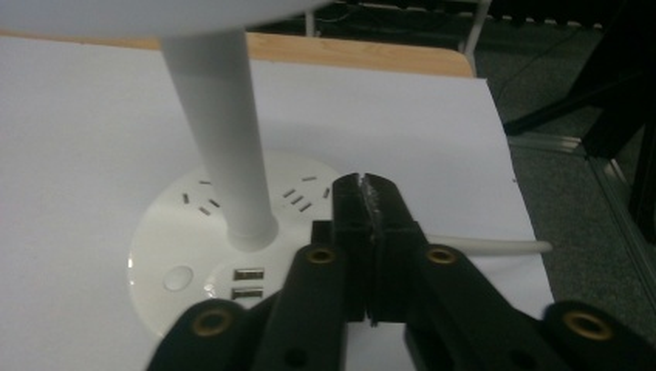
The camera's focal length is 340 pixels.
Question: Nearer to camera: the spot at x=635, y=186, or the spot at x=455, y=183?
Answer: That would be the spot at x=455, y=183.

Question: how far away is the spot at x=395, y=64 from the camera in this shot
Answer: That's 14.5 in.

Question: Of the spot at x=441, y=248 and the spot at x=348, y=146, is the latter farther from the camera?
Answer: yes

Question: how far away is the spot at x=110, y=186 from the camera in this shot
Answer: Roughly 8.6 in from the viewpoint.

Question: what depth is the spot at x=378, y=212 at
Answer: Around 3.3 in.

